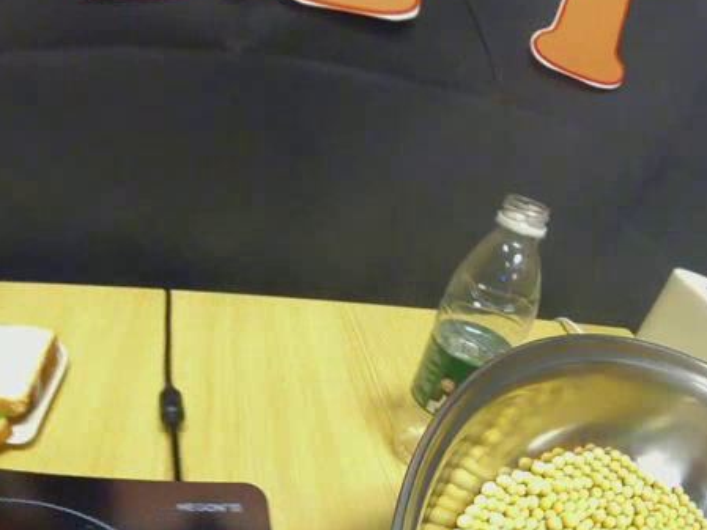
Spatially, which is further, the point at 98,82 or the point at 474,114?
the point at 474,114

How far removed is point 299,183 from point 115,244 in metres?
0.190

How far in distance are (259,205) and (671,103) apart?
1.686ft

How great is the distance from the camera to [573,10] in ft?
1.441

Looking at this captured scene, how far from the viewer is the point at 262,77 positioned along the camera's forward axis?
0.416 m

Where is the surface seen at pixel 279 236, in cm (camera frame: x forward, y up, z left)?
(48.9, 3.3, 7.2)

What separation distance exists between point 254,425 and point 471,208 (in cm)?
34.5

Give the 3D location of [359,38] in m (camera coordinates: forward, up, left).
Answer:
(0.417, 0.237, -0.010)

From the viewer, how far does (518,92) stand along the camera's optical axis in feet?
1.546

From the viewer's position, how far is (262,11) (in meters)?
0.387

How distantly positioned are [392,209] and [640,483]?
1.191 feet

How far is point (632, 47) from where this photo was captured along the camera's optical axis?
468 mm

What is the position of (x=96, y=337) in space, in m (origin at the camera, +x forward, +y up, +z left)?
(0.339, -0.056, 0.192)

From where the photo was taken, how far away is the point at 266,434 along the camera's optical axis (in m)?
0.280

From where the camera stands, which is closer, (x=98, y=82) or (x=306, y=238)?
(x=98, y=82)

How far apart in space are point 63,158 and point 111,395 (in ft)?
0.869

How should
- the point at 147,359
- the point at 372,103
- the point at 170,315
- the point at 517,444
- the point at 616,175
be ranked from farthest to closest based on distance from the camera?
the point at 616,175 > the point at 372,103 > the point at 170,315 > the point at 147,359 > the point at 517,444

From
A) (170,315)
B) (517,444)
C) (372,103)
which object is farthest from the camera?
(372,103)

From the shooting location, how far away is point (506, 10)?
429mm

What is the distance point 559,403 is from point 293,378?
189 mm

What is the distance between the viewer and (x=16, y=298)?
14.52 inches

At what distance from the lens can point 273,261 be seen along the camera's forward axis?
1.648ft
